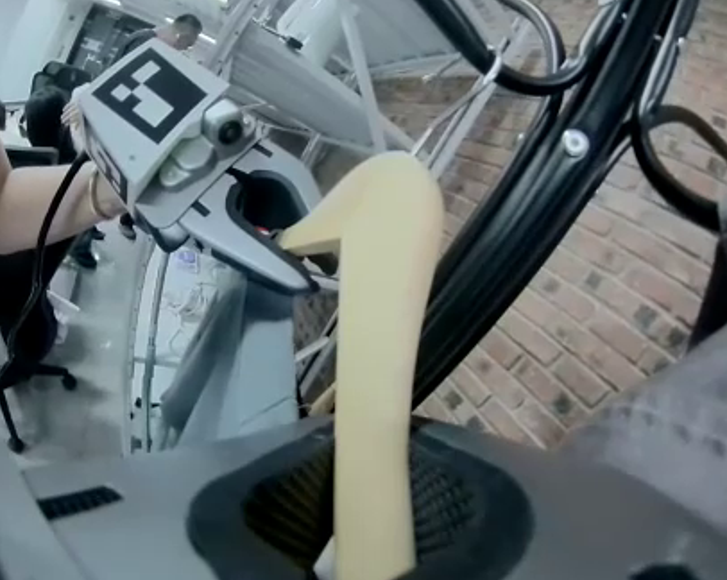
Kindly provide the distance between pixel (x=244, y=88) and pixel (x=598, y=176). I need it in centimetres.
138.5 centimetres.
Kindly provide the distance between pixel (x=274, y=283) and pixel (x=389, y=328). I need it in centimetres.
10.2 centimetres.
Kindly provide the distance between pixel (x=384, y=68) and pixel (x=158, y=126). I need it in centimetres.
138.0 centimetres.
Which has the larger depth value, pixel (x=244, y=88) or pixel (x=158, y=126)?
Pixel (x=244, y=88).
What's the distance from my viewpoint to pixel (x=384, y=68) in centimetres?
107.2 centimetres.
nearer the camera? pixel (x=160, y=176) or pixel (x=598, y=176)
Pixel (x=598, y=176).
